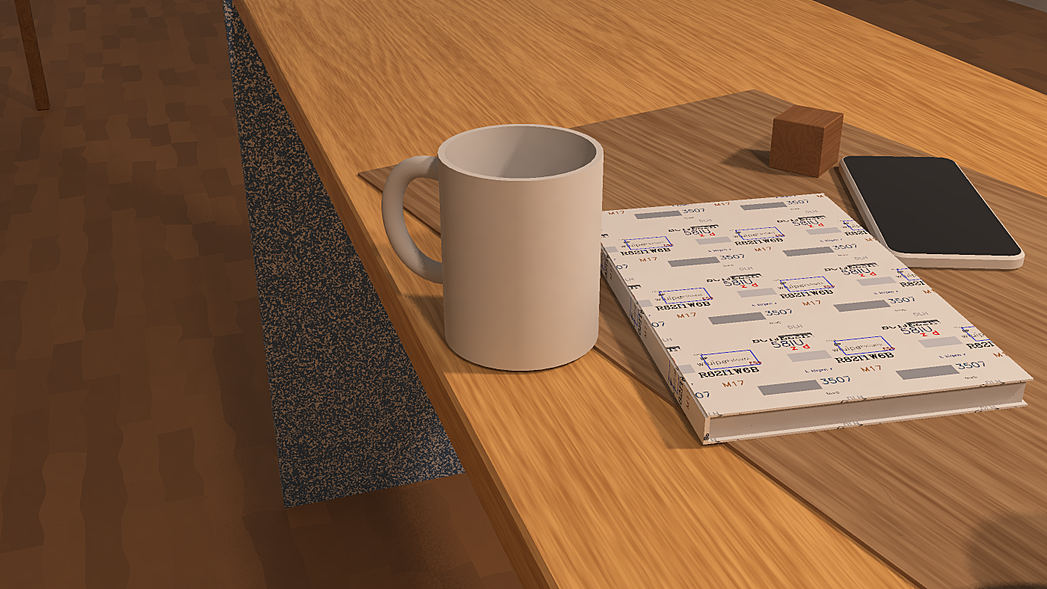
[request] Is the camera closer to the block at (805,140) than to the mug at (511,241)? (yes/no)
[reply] no
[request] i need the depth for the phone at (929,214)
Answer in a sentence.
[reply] The phone at (929,214) sits about 63.6 centimeters away.
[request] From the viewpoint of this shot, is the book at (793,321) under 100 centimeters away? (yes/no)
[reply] yes
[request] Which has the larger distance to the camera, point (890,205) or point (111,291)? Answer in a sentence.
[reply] My answer is point (111,291).
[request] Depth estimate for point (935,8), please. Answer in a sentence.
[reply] The camera is 408.1 centimeters from point (935,8).
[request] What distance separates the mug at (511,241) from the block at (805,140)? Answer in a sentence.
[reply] It comes to 29.5 centimeters.
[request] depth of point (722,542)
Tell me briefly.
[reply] 40.4 centimeters from the camera.
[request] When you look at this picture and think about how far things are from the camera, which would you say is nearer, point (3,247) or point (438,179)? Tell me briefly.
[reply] Closer: point (438,179)
